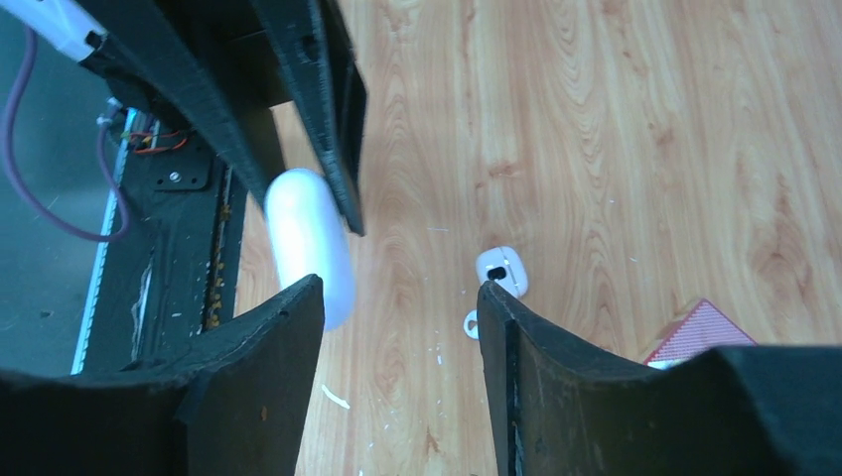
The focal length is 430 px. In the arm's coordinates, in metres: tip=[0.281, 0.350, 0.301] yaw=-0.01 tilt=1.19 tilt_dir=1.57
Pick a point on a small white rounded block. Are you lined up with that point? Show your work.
Small white rounded block: pixel (308, 237)
Spot straight below the gripper: (417, 341)
Offset right in the image ≈ -0.036 m
Offset up in the image ≈ 0.021 m
Image right, in the arm's axes = (cos(yaw), sin(yaw)) = (cos(-0.01), sin(-0.01)) = (1.000, -0.010)
Image up, in the arm's axes = (-sin(yaw), cos(yaw)) = (0.010, 1.000)
Move = offset right * image right + offset up * image up = -0.036 * (1.000, -0.010) + 0.021 * (0.010, 1.000) = (-0.036, 0.021) m
Goal = tip + move = (0.281, 0.350) + (-0.036, 0.021) = (0.245, 0.371) m
Distance to move = sqrt((-0.036)^2 + 0.021^2) = 0.042 m
Lined up (within 0.02 m)? 0.042 >= 0.02, so no
